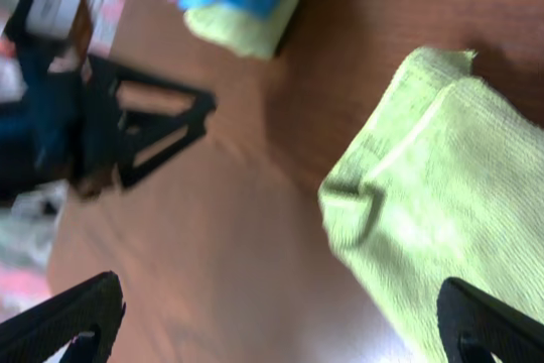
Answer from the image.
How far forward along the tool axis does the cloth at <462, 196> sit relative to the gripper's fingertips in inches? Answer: 2.6
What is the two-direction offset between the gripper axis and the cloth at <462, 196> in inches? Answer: 3.5 right, 0.0 up
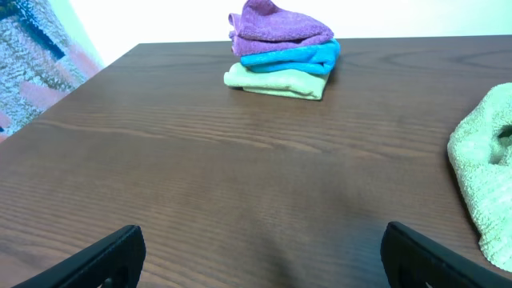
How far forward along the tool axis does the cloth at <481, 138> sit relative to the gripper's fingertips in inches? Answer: 6.1
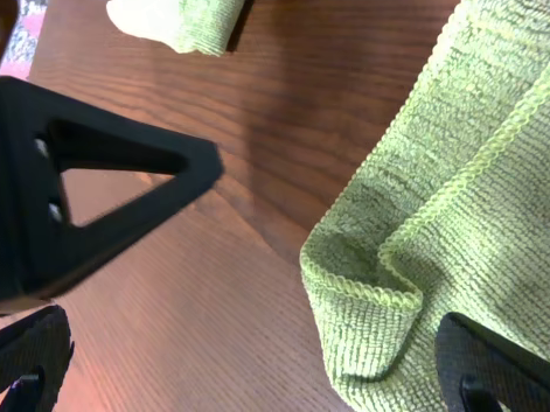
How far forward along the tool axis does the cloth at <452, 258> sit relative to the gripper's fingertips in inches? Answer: 1.2
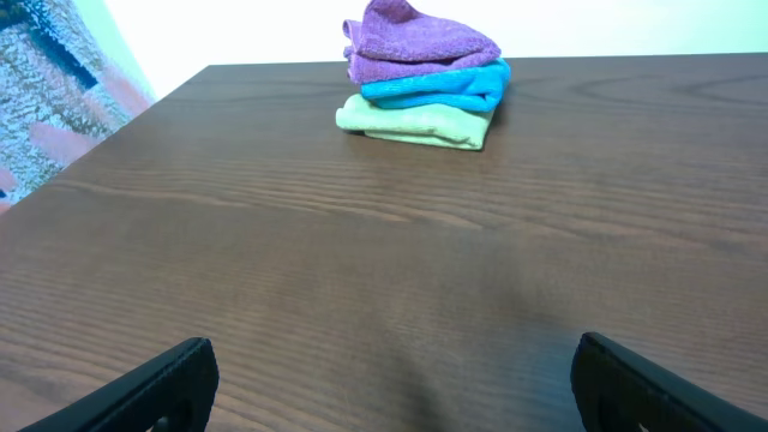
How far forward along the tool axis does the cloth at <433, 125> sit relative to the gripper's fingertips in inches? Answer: 12.4
